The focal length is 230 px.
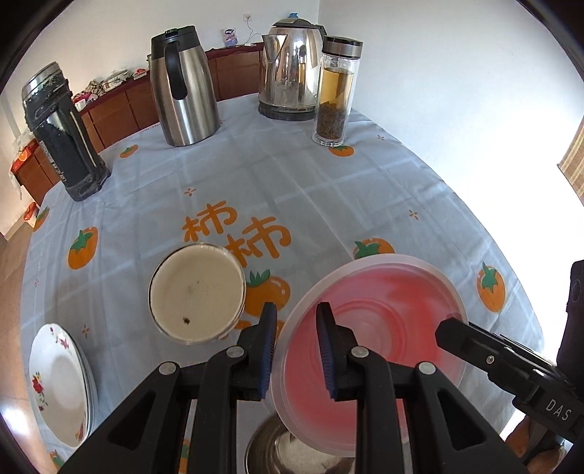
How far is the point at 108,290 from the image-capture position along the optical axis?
23.4 centimetres

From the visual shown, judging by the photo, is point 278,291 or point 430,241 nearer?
point 278,291

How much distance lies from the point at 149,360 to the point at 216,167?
31.6 cm

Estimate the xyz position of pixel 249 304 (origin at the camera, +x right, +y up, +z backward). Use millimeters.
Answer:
(-50, -59, -241)

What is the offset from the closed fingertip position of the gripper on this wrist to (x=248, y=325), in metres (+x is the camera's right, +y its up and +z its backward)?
(-0.049, -0.045, -0.099)

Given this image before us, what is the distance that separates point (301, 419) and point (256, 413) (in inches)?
5.01

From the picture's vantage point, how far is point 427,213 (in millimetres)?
326

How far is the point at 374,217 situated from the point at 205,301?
0.255 meters

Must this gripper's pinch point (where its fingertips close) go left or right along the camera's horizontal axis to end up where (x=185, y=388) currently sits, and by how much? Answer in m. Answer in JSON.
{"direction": "left", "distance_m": 0.038}

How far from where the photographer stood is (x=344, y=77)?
10.90 inches

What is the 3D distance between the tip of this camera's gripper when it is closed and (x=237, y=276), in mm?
107

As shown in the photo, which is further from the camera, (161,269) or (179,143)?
(179,143)

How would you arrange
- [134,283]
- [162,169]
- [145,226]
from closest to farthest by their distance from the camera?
[134,283]
[145,226]
[162,169]

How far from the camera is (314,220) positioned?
304 mm

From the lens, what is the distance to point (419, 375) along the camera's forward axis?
0.198 feet

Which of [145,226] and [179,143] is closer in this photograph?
[145,226]

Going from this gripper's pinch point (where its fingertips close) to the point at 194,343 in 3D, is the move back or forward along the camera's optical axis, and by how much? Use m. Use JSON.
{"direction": "forward", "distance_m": 0.048}

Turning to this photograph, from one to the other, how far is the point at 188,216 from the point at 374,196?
288mm

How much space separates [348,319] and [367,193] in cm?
25.6

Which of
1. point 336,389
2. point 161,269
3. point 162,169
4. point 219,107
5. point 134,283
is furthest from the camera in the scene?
point 219,107

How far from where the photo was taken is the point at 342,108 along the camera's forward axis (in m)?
0.334

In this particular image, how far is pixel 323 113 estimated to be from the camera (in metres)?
0.354

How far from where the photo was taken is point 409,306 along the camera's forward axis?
12.5cm

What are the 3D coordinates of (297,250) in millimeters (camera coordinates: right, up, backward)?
(3, 1, -278)

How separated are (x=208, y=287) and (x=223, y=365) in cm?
19.5

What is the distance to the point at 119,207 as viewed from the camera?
1.016 ft

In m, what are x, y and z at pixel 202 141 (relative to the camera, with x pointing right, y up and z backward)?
(-0.194, 0.230, -0.401)
